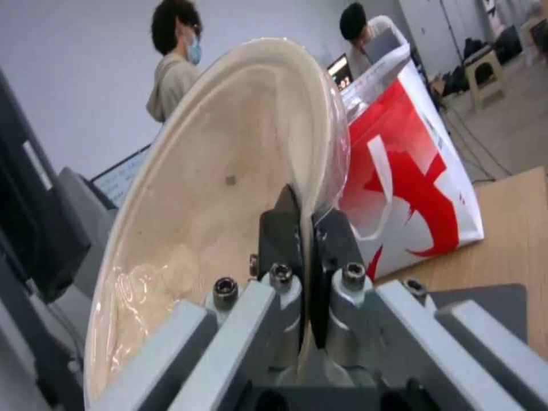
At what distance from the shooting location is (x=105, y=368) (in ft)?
0.582

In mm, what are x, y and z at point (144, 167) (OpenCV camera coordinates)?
(-93, -21, 198)

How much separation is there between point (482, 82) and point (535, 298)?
437.2 cm

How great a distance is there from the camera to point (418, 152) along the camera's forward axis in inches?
20.12

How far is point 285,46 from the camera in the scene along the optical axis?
14.5 centimetres

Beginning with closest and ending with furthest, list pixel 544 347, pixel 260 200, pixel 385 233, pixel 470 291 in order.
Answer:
1. pixel 260 200
2. pixel 544 347
3. pixel 470 291
4. pixel 385 233

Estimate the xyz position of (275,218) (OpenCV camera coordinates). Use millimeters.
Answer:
(1, 4, 115)

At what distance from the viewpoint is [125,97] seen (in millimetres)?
2811

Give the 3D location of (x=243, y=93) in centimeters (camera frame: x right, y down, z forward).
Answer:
(-1.8, -5.1, 16.8)

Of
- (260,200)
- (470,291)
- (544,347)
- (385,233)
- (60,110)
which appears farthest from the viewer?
(60,110)

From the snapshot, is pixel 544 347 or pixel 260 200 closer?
pixel 260 200

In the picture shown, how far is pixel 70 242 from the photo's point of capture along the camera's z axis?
0.582 meters

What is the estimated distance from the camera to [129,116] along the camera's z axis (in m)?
2.799

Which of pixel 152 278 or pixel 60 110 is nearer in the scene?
pixel 152 278

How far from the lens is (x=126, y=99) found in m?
2.814

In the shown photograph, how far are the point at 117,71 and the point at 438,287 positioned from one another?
3.191 m

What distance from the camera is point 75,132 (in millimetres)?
2533

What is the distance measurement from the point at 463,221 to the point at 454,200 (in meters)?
0.036

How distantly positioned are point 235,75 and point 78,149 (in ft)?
9.733

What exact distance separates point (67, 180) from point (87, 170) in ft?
4.514

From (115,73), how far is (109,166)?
2.466ft

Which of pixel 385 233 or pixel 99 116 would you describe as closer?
pixel 385 233

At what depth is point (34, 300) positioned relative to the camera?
663 millimetres
